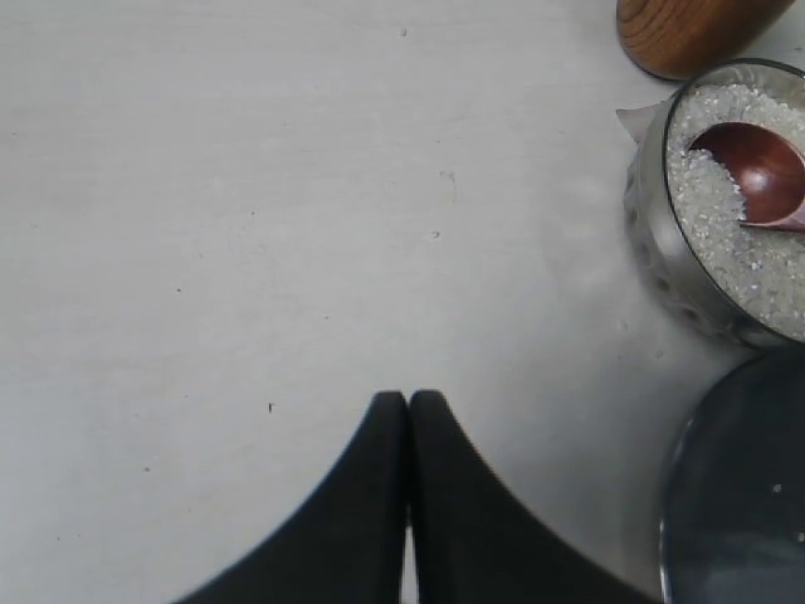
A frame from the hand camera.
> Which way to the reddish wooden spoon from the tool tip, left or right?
right
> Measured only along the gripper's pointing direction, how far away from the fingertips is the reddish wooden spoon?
roughly 19.8 centimeters
